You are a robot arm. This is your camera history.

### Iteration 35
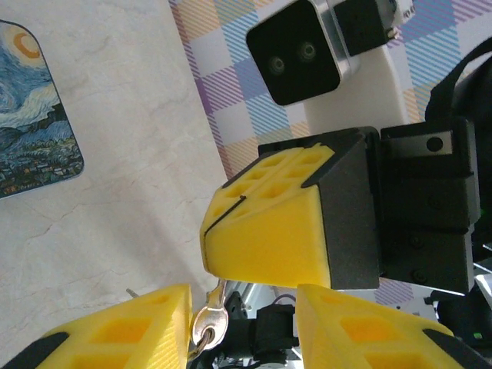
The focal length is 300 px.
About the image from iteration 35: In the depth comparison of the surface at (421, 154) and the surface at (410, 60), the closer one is the surface at (421, 154).
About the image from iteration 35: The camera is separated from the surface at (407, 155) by 12.7 centimetres.

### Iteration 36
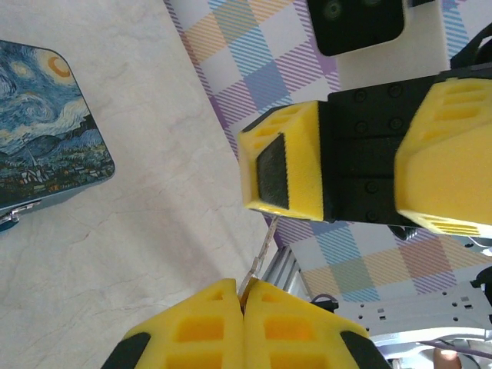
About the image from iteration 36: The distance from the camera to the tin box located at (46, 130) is 24.0 centimetres.
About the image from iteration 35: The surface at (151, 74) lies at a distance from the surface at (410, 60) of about 50.4 centimetres.
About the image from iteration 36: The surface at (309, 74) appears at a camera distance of 69.0 centimetres.
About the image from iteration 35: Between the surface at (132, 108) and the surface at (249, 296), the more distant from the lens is the surface at (249, 296).
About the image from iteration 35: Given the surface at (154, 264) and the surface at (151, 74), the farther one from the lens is the surface at (151, 74).
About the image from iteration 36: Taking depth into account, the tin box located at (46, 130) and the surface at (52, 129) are 0.6 centimetres apart.
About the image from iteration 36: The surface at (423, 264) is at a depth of 71.0 centimetres.
